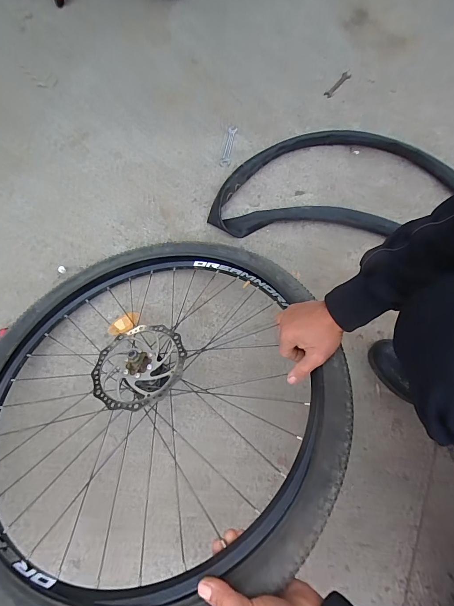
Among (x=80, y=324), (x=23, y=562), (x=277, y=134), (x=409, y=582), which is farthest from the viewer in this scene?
(x=277, y=134)

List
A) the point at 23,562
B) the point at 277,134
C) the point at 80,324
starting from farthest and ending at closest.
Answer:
the point at 277,134 → the point at 80,324 → the point at 23,562

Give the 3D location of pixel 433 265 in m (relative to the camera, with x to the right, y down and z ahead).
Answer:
(0.249, -0.046, 0.395)

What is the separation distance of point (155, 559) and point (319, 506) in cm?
33.4

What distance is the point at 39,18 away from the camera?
112.0 centimetres

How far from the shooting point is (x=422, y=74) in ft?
3.164

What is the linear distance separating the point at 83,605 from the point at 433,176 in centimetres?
104.3

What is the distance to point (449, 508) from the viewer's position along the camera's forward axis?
1.844 feet

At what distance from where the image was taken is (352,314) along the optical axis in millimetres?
465

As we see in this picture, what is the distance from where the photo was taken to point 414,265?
407mm

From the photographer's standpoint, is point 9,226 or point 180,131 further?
point 180,131

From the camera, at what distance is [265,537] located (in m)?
0.367

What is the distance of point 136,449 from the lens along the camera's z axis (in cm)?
60.5

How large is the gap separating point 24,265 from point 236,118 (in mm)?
693

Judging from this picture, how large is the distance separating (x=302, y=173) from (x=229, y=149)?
0.220 meters

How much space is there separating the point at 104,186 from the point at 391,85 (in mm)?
885

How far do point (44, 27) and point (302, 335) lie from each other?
1416 millimetres

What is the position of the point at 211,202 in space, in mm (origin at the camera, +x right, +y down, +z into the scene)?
(-39, -257, 813)

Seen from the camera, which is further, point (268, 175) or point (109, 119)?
point (109, 119)

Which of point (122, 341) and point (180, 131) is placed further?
point (180, 131)

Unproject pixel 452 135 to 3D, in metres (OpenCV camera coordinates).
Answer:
(0.610, -0.456, 0.872)

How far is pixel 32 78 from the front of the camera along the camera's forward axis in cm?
96.2

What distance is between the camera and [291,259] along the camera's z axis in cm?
74.6
